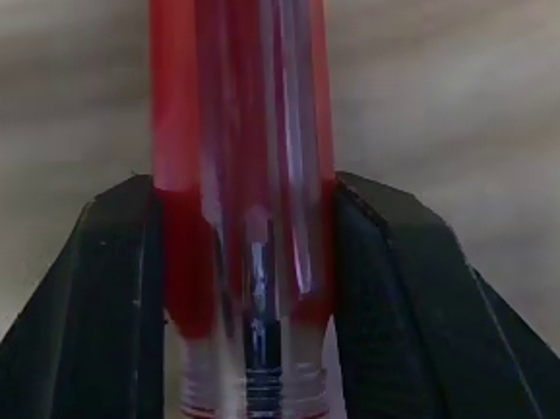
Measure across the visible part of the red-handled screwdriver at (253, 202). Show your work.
Actual size: about 2.0 cm
Opposite edges: (164, 206), (332, 200)
Size in the image = sqrt((332 - 164)^2 + (206 - 200)^2) = 168 px
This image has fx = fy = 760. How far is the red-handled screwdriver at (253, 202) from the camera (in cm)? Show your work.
Distance = focal length * actual size / size in the image = 760 * 2.0 / 168 = 9.0 cm
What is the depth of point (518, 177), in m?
0.114
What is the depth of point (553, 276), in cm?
11.2
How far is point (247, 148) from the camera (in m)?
0.088
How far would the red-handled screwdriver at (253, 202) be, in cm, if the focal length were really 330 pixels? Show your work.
Distance = focal length * actual size / size in the image = 330 * 2.0 / 168 = 3.9 cm
